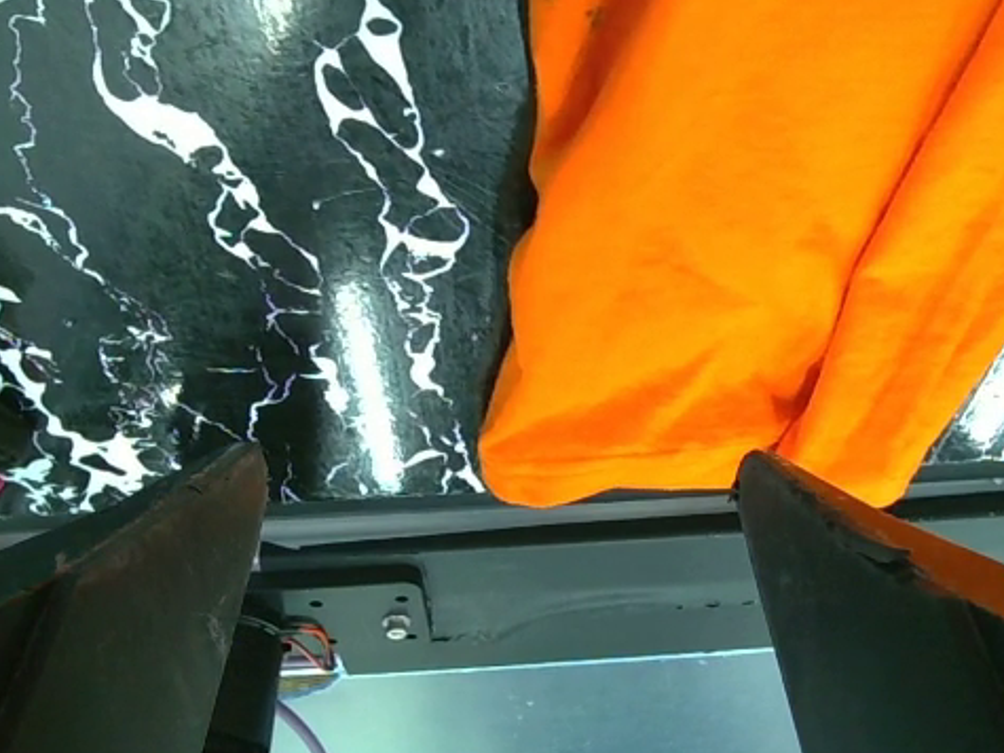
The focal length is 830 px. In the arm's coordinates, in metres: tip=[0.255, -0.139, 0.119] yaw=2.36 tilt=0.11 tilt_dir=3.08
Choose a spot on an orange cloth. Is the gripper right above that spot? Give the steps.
Orange cloth: pixel (852, 79)
Spot straight below the gripper: (476, 142)
Error right in the picture ≈ 0.098 m
Error up in the picture ≈ 0.019 m
Picture right, in the arm's axes = (cos(yaw), sin(yaw)) = (cos(2.36), sin(2.36)) = (-0.710, 0.704)
Picture up, in the arm's axes = (-sin(yaw), cos(yaw)) = (-0.704, -0.710)
Move = error right · picture right + error up · picture up = 0.098 · (-0.710, 0.704) + 0.019 · (-0.704, -0.710) = (-0.083, 0.056) m
New position = tip + move = (0.255, -0.139) + (-0.083, 0.056) = (0.172, -0.083) m
Length of the move = √((-0.083)² + 0.056²) = 0.100 m
Lined up (within 0.02 m)? 0.100 ≥ 0.02, so no
